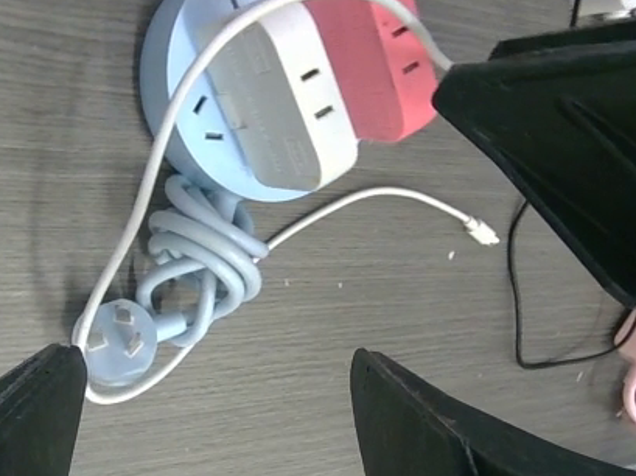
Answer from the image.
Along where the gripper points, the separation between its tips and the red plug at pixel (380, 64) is 4in.
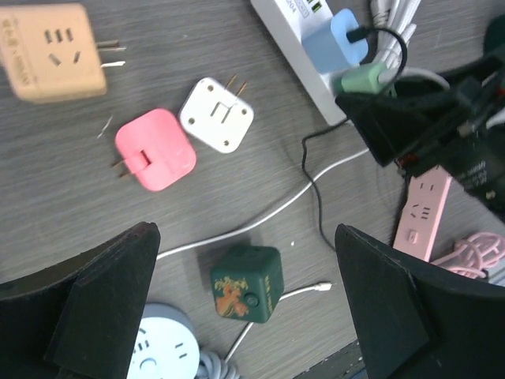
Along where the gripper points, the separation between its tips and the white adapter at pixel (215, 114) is 7in.
